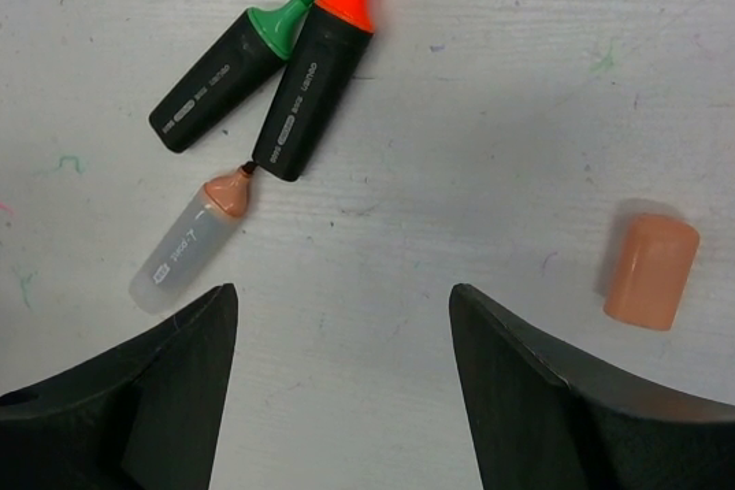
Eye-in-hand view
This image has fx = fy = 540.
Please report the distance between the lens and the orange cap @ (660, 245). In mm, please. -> 190 mm
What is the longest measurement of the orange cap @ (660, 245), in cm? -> 4.1 cm
